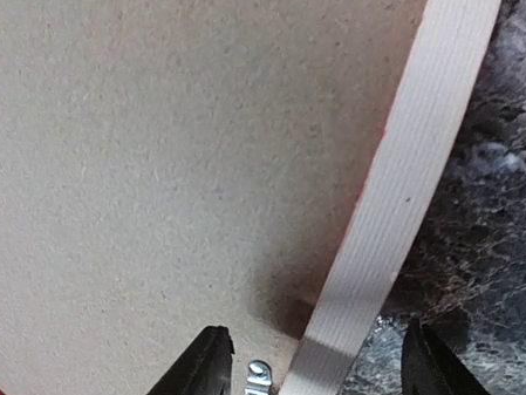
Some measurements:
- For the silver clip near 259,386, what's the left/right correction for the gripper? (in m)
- Roughly 0.019 m left.
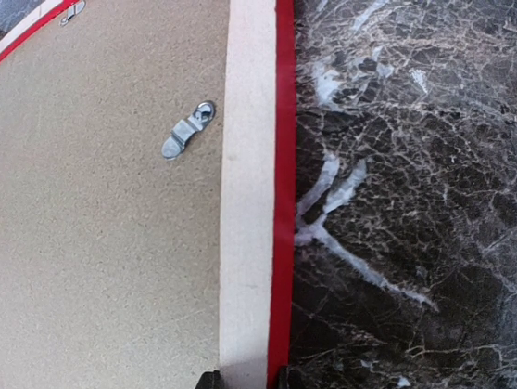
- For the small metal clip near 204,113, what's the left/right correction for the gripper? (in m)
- Roughly 0.016 m left.
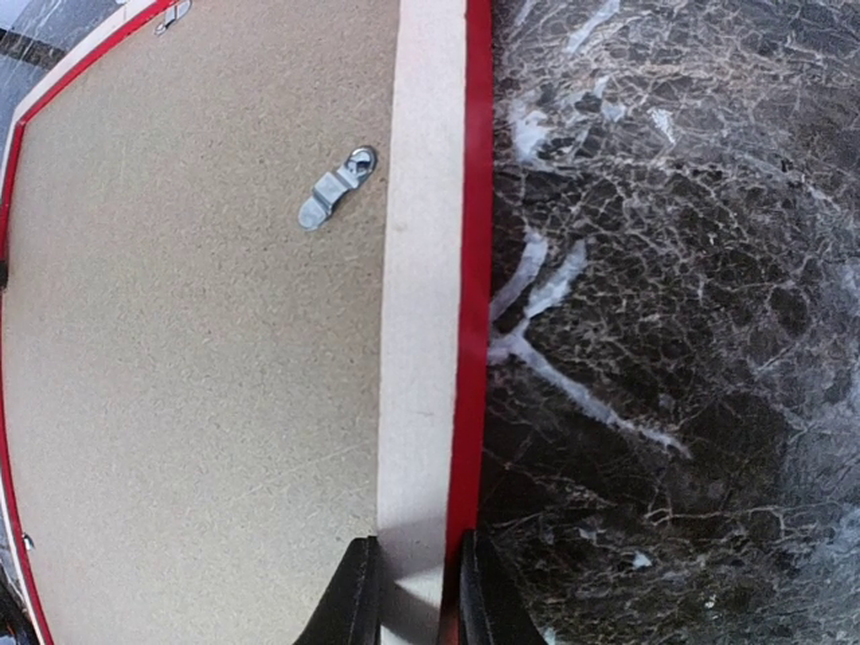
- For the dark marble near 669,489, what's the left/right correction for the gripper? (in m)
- Roughly 0.053 m right.
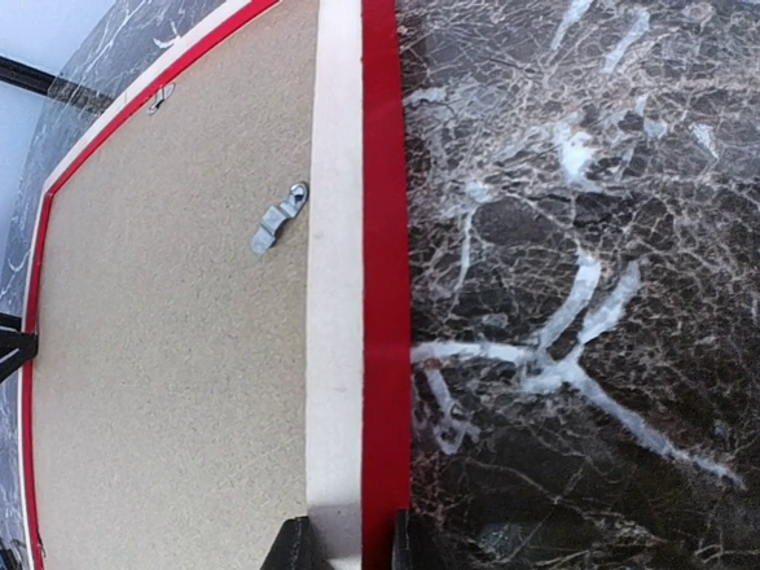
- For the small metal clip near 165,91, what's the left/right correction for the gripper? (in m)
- Roughly 0.099 m left.
